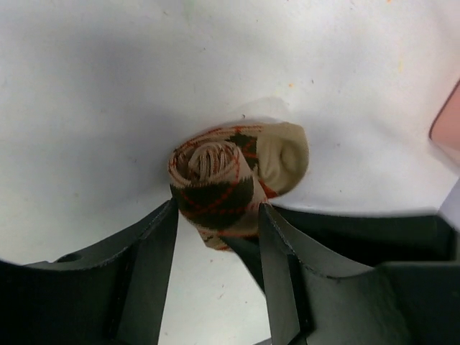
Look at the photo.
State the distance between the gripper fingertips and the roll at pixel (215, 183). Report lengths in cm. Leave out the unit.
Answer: 1.5
